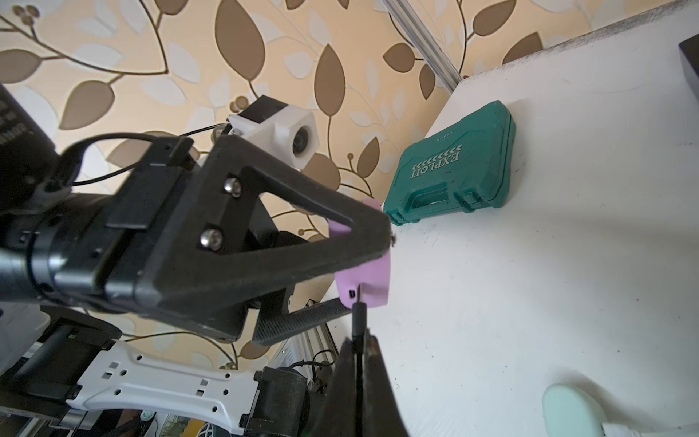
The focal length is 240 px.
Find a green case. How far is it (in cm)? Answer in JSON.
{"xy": [452, 173], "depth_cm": 42.5}
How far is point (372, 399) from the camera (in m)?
0.068
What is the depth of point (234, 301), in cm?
9.3
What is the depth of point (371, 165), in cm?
71.9
